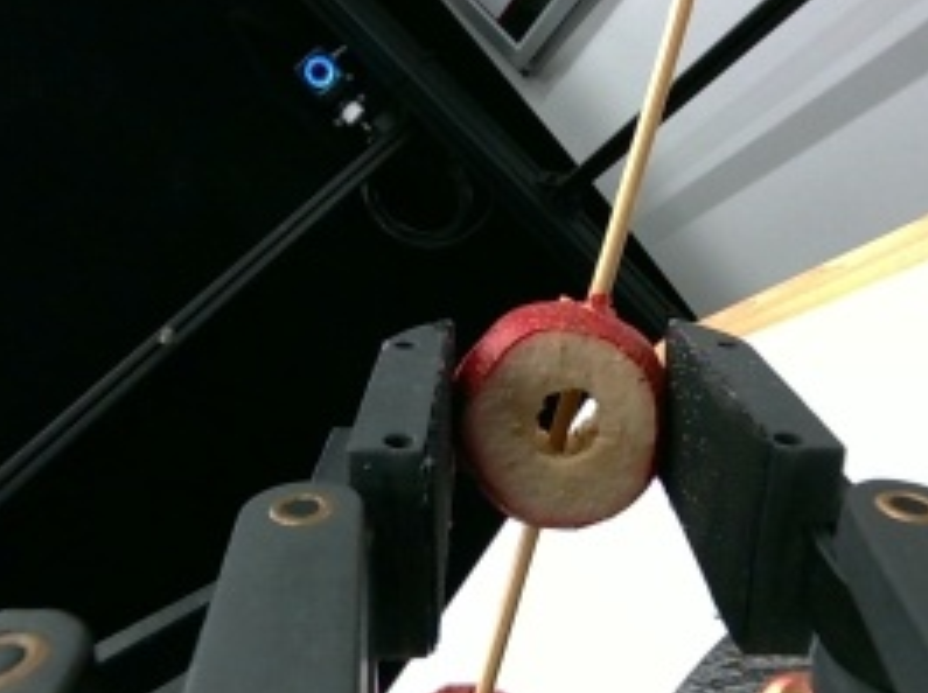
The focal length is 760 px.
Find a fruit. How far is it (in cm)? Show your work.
Position in the image: (558, 348)
Edge pixels: (560, 302), (560, 526)
Span in the image = 526 - 302 = 224 px
Actual span: about 3.1 cm
Depth = focal length * actual span / span in the image = 760 * 3.1 / 224 = 10.5 cm
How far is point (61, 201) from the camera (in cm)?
121.5
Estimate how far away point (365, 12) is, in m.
1.446
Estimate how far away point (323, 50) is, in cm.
151.6
